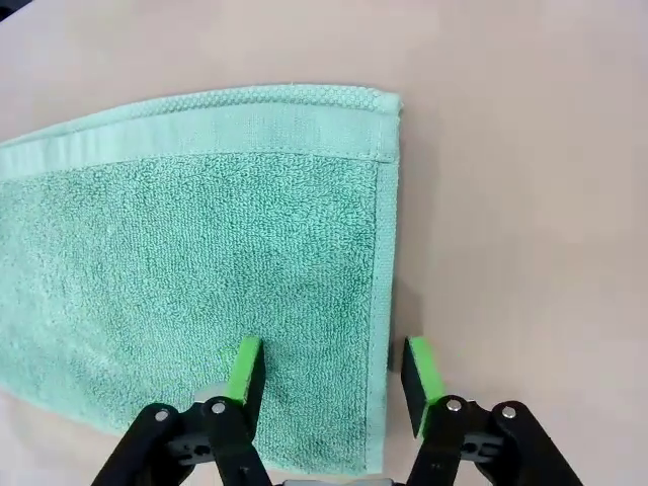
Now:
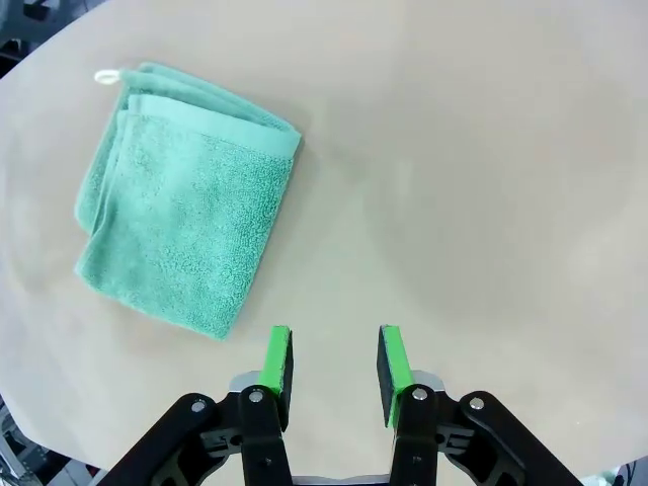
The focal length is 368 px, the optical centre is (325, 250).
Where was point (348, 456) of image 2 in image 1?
out of view
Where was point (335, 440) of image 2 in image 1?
out of view
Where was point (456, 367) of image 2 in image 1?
out of view
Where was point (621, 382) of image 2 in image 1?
out of view
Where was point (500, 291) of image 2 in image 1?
out of view
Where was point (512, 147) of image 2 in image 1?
[520, 387]
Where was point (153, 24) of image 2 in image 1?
[31, 76]
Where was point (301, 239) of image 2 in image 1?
hidden
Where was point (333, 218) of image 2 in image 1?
hidden
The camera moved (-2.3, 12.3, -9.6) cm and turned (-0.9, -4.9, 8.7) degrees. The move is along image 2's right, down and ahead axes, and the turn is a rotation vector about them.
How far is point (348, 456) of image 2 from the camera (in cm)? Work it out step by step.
Same point in image 1: out of view, so can't triangulate
Estimated depth ≈ 34.0 cm
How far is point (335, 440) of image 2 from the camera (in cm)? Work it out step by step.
Same point in image 1: out of view, so can't triangulate
Estimated depth ≈ 33.7 cm
